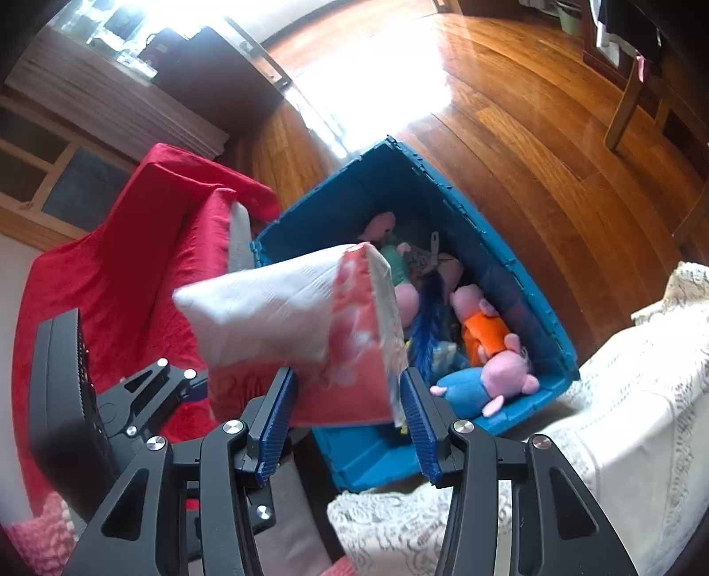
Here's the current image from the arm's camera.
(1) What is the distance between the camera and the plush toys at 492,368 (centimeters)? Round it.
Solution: roughly 39 centimeters
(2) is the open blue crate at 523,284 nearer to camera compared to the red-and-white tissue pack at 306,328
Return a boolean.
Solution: false
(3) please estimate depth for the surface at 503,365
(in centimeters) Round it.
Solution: roughly 38 centimeters
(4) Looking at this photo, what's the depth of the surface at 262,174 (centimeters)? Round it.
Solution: roughly 121 centimeters
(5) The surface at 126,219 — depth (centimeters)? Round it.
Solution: roughly 55 centimeters
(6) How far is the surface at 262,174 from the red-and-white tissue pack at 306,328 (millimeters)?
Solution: roughly 1346 millimeters
